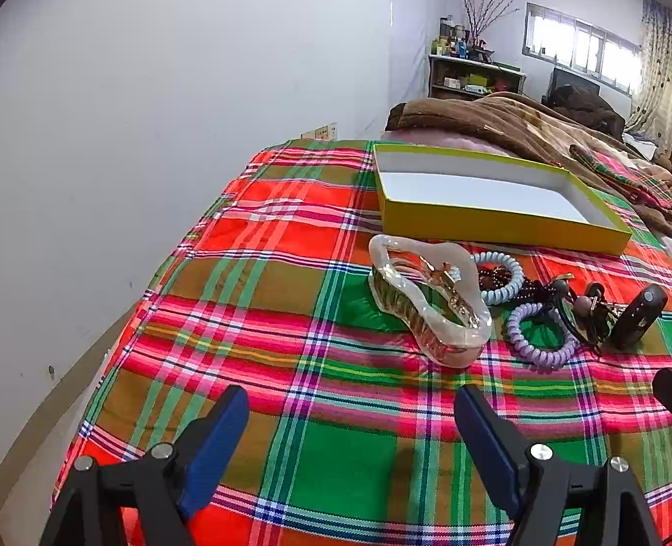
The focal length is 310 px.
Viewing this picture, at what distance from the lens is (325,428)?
129mm

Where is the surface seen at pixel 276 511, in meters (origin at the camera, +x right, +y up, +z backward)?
(-0.027, -0.099, -0.098)

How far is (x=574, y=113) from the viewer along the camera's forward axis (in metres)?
1.48

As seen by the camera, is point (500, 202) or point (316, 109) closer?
point (500, 202)

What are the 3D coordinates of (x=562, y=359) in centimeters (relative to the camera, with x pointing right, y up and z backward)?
(13.7, -4.9, -14.1)

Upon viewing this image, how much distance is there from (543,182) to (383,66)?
5.088ft

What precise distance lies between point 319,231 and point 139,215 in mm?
738

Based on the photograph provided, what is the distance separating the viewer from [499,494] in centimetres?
5.8

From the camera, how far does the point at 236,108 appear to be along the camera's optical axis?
87.3 cm

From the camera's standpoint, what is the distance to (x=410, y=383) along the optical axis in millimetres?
148

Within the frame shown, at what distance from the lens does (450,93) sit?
2.02 m

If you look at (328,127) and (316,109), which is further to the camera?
(328,127)

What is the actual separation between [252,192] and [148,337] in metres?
0.19

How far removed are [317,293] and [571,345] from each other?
169 mm

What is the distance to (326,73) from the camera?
1.14 metres

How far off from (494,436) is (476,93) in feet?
8.23

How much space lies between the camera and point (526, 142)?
533 millimetres

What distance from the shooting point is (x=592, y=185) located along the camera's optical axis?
0.44 metres

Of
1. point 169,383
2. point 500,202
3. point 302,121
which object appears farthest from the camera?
point 302,121

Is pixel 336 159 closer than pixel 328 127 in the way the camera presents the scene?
Yes

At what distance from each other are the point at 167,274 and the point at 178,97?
75.6 centimetres

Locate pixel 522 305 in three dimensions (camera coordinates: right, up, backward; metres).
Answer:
(0.123, -0.019, -0.175)

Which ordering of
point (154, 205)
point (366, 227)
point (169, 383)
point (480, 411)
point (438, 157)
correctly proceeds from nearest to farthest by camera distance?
1. point (480, 411)
2. point (169, 383)
3. point (366, 227)
4. point (438, 157)
5. point (154, 205)
